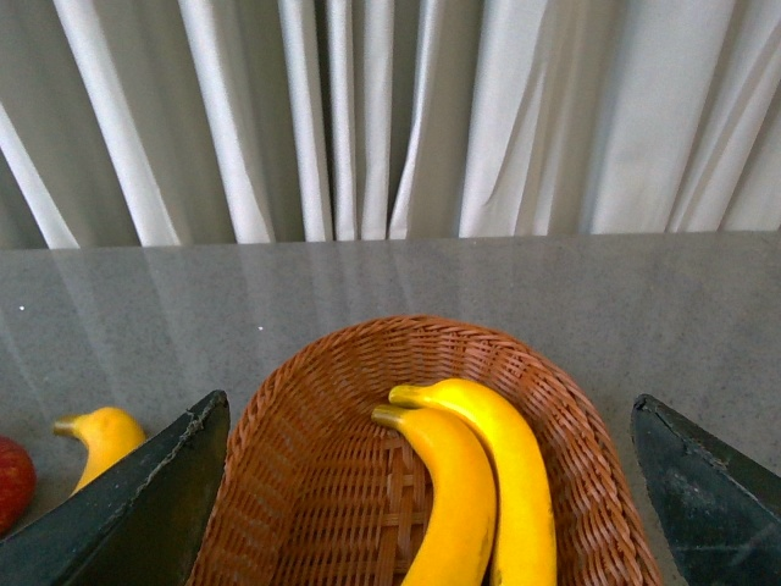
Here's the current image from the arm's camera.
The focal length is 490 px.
(1) If the aim is to nudge the large banana at 525,549 so it ends up nearer the apple at 22,476, should the gripper contact the large banana at 525,549 on its right or left side from the camera's perspective? Return JSON.
Solution: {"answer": "right"}
(2) Is it wrong to say that the curved banana at 454,552 sits left of the apple at 22,476 from the camera's point of view? Return JSON.
Solution: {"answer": "yes"}
